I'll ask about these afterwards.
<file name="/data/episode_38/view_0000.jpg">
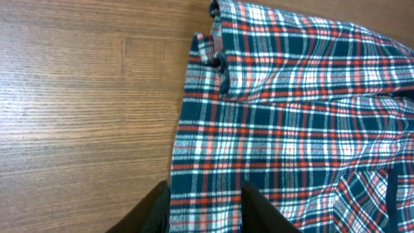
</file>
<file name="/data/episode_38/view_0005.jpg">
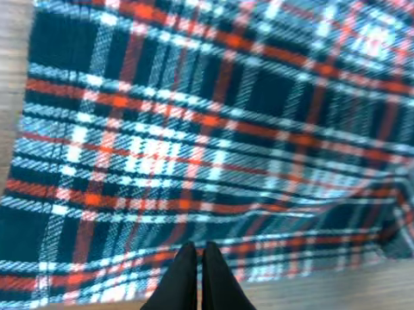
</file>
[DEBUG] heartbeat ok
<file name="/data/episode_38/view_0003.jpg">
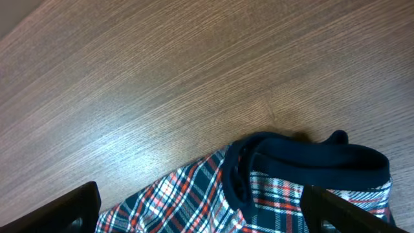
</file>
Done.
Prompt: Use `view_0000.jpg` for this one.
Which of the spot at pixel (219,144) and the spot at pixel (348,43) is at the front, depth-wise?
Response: the spot at pixel (219,144)

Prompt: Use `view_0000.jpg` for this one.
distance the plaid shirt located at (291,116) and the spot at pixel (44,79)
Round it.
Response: 26 cm

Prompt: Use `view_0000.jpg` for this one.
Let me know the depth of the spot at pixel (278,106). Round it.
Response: 25 cm

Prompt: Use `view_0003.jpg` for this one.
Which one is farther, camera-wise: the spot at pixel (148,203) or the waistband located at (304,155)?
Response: the spot at pixel (148,203)

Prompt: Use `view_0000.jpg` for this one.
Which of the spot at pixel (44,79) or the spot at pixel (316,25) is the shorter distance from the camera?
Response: the spot at pixel (44,79)

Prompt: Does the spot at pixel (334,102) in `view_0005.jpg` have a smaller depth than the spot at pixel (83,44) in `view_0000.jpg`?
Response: yes

